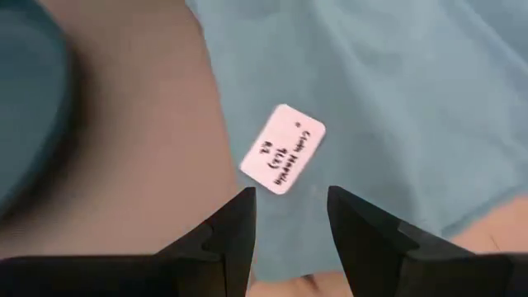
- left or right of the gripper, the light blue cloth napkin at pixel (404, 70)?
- Hmm, right.
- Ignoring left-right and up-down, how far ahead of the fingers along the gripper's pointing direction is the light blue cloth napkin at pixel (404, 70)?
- 83 mm more.
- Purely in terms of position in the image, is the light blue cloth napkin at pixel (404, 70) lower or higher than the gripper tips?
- In the image, the light blue cloth napkin at pixel (404, 70) appears higher than the gripper tips.
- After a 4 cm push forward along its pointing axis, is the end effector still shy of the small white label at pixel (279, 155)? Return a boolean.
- true
